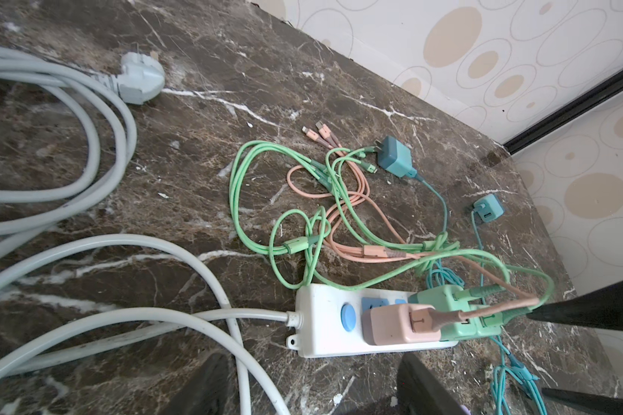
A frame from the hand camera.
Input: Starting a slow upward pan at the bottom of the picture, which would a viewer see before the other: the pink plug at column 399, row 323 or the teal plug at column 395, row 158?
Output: The pink plug.
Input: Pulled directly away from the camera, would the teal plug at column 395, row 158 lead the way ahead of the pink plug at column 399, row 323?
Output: Yes.
